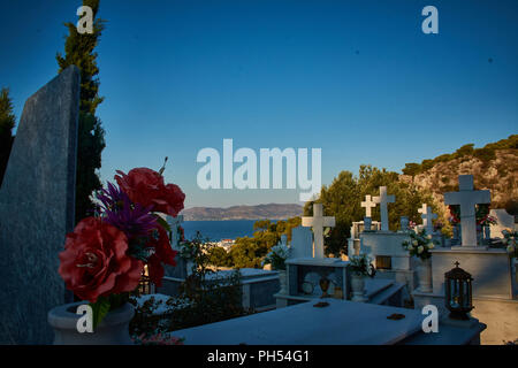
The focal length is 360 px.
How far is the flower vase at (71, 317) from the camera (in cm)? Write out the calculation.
Edges: (47, 318), (132, 318)
Physical size ≈ 35.2 cm
Size in pixels = 132 - 47 = 85 px
Distance from the camera = focal length × physical size / size in pixels = 360 × 35.2 / 85 = 149.1 cm
